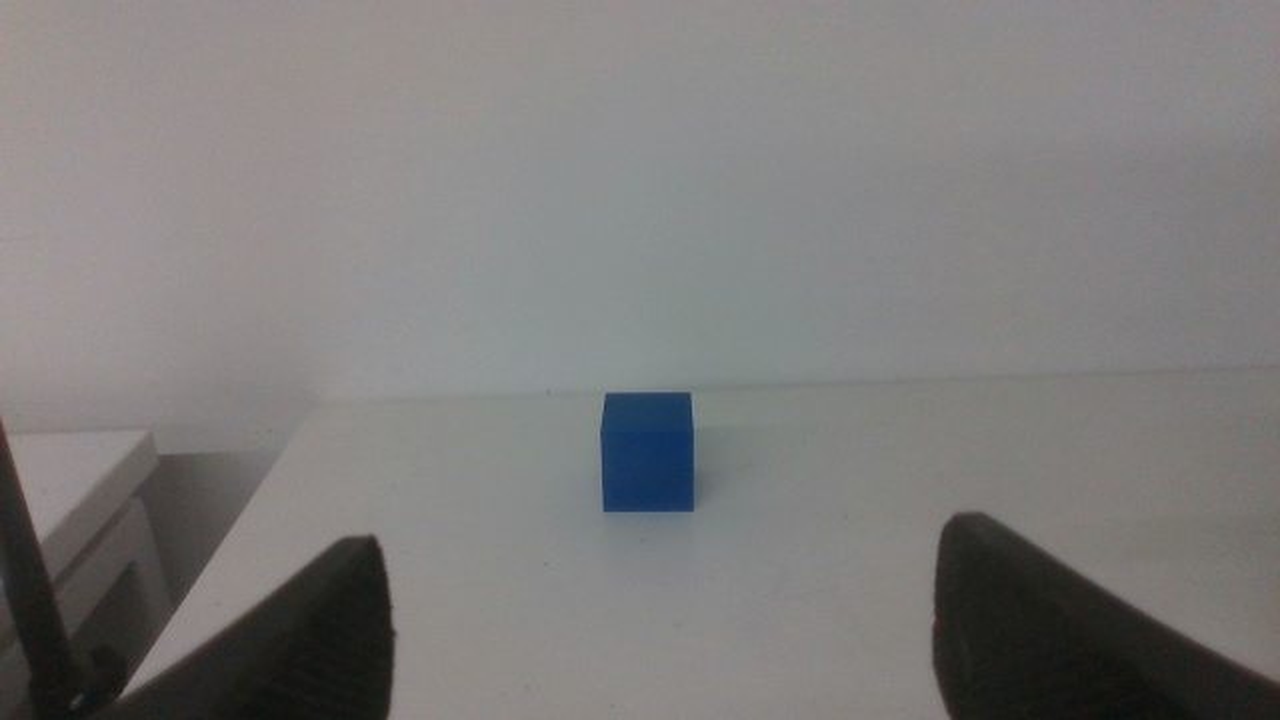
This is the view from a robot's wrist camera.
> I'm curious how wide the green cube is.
I can't see the green cube here.
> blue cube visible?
yep
